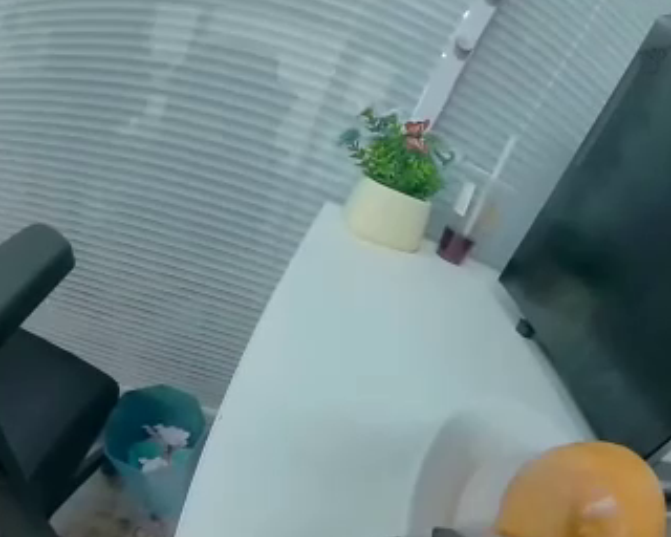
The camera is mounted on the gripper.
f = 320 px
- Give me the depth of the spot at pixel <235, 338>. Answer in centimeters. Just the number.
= 74.0
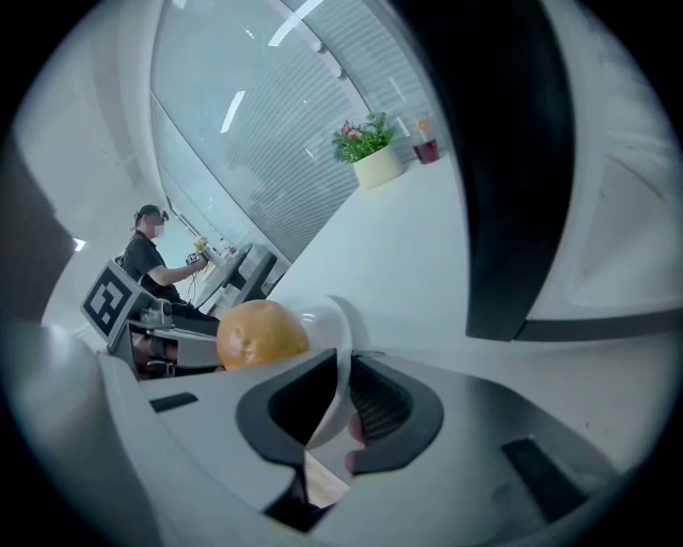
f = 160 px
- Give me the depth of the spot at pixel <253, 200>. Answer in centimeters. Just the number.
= 92.6
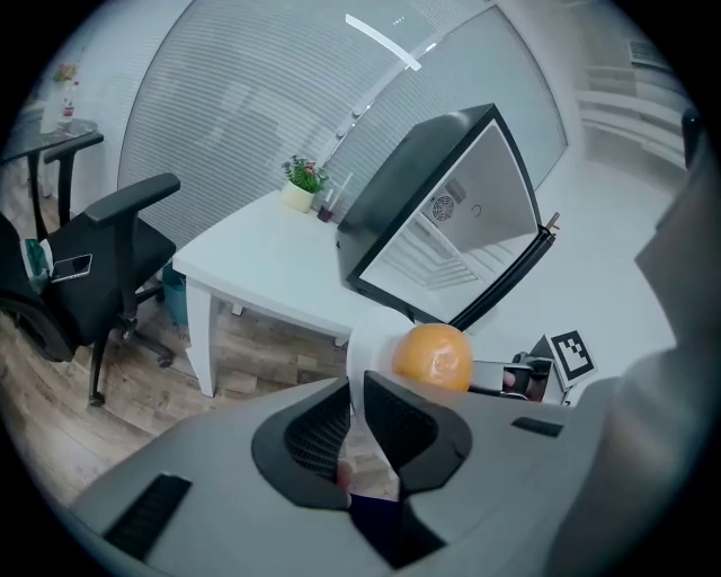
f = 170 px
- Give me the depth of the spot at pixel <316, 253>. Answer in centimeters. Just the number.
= 42.0
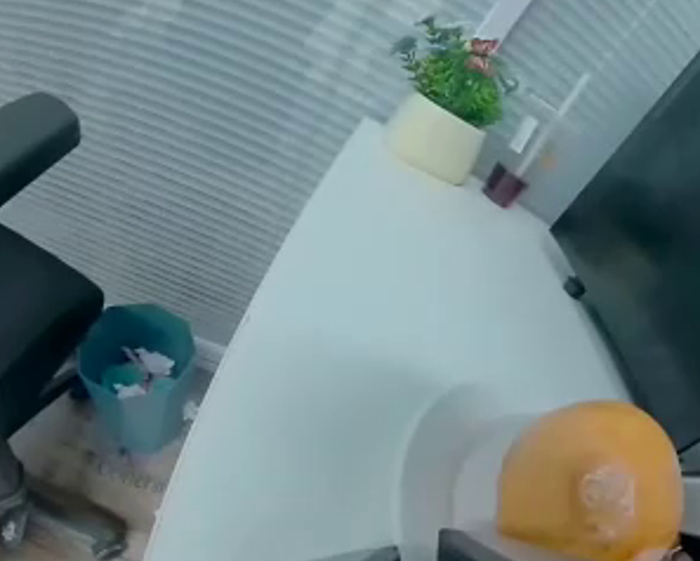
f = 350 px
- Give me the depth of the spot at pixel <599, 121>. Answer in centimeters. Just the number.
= 49.7
